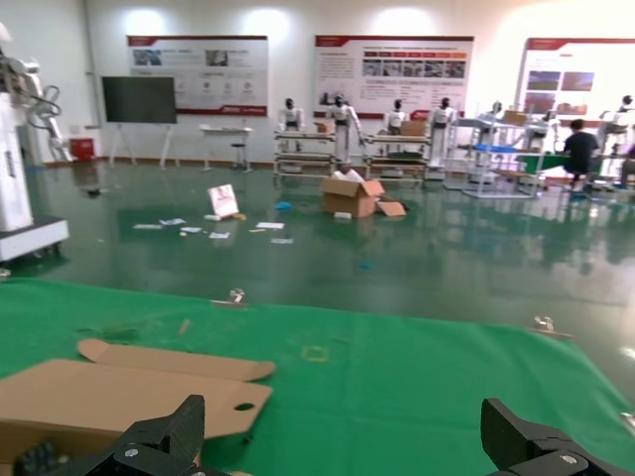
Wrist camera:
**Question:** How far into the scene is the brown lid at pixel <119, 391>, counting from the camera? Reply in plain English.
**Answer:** From the lens, the brown lid at pixel <119, 391> is about 0.50 m away.

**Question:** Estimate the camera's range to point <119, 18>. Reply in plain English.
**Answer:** Point <119, 18> appears at a camera distance of 6.62 m.

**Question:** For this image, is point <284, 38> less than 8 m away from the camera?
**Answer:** yep

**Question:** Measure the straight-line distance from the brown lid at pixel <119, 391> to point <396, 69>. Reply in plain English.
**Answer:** In the real scene, the brown lid at pixel <119, 391> and point <396, 69> are separated by 6.90 m, point to point.

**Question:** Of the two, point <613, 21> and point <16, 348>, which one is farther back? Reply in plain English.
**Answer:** Comparing how far point <613, 21> and point <16, 348> are from the camera, the farther is point <613, 21>.

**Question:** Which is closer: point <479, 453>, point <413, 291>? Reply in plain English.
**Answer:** Of point <479, 453> and point <413, 291>, nearest the camera position is point <479, 453>.

